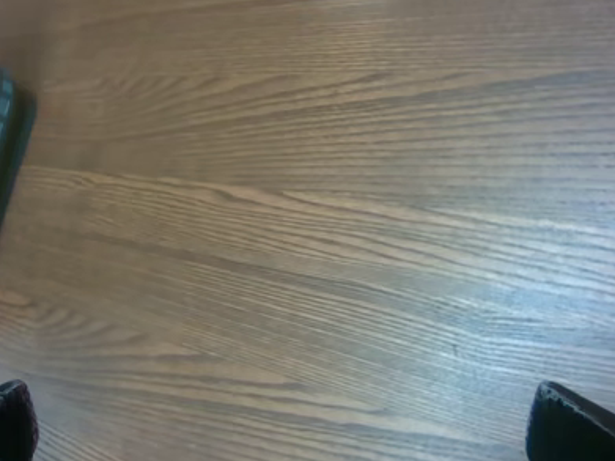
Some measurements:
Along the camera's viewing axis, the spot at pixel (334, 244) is 45 cm out.
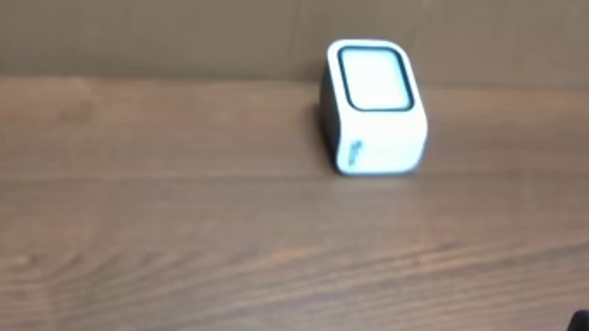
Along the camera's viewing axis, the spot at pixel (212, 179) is 54 cm out.
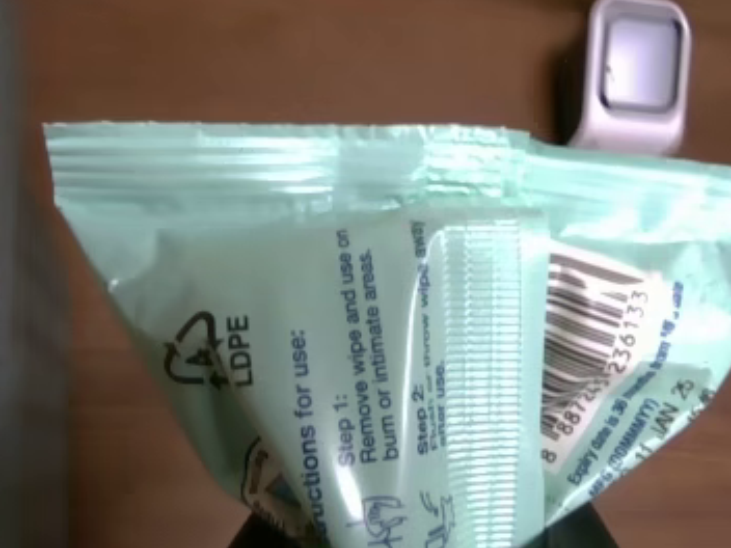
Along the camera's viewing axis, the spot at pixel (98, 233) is 8 cm out.
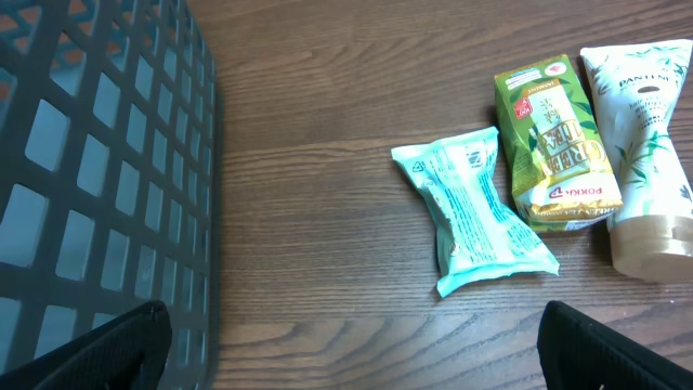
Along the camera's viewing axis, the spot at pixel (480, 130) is 32 cm out.
